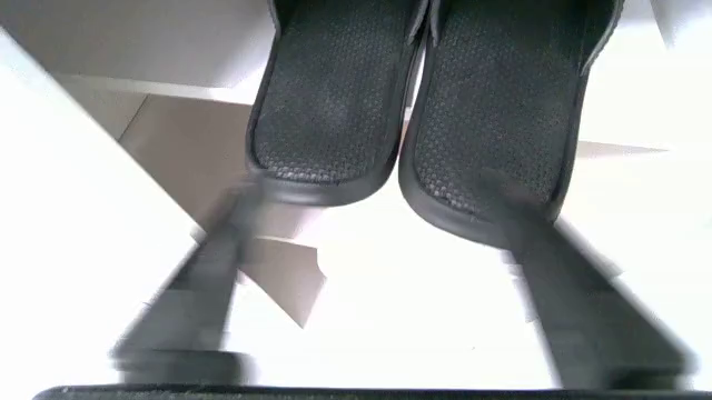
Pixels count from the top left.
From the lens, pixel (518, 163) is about 17 centimeters away.
